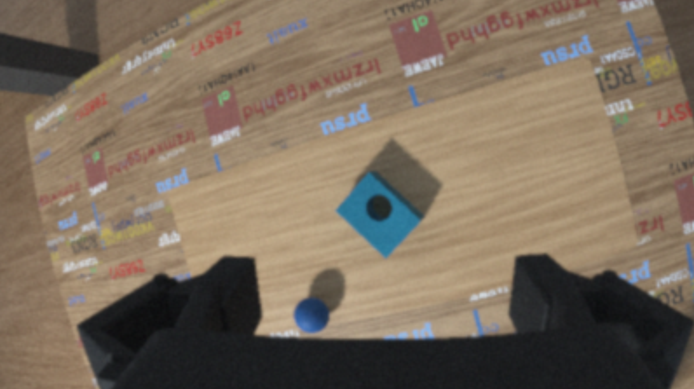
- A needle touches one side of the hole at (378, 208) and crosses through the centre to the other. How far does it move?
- 2.7cm
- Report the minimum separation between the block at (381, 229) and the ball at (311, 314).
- 9.0cm
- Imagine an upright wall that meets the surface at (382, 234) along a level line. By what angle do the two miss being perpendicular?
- 0°
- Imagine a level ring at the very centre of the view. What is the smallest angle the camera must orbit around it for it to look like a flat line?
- 72°
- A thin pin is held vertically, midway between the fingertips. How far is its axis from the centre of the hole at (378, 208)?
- 6.9cm
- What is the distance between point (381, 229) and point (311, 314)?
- 12.0cm
